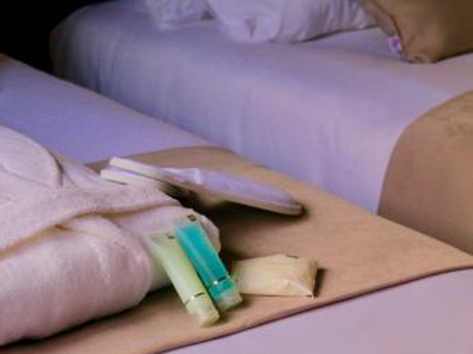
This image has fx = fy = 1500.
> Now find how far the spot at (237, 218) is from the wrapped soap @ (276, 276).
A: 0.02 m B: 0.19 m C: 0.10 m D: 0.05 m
B
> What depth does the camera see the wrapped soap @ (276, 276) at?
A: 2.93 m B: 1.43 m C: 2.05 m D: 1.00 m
B
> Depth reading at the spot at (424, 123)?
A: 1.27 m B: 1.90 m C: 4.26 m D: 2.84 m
B
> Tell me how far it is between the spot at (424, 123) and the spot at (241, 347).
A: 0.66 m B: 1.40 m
A
